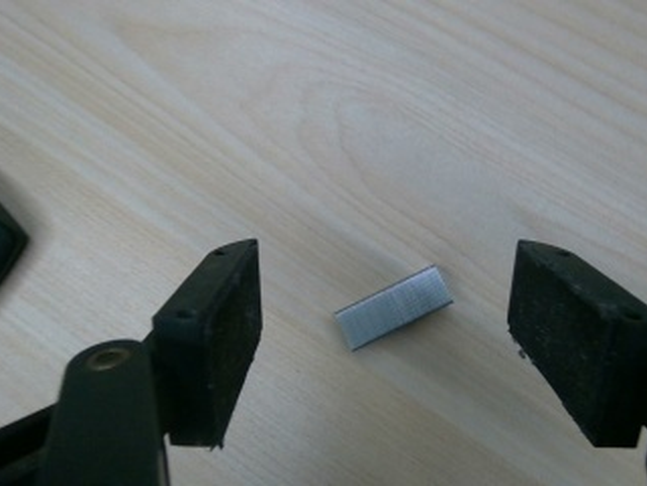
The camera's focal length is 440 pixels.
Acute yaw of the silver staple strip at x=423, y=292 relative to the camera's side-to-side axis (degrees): 26 deg
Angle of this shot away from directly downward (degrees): 10 deg
